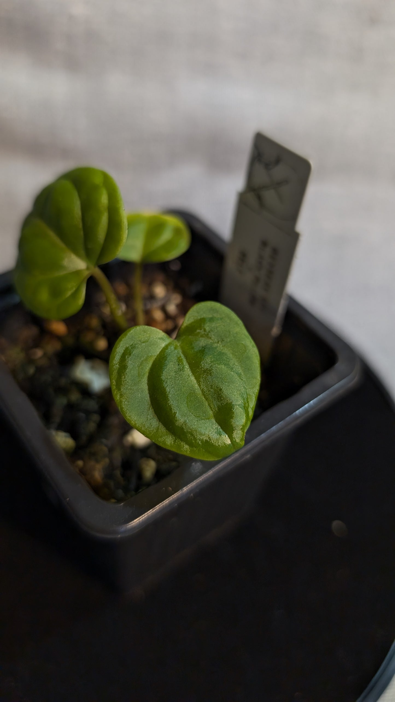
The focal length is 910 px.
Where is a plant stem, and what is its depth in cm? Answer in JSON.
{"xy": [110, 298], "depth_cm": 21.7}
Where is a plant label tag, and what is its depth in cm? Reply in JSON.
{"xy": [265, 239], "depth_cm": 22.0}
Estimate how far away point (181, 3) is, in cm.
27.9
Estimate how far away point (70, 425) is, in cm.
22.7
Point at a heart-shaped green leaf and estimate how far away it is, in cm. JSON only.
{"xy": [190, 382], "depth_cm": 18.4}
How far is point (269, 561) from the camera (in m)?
0.24
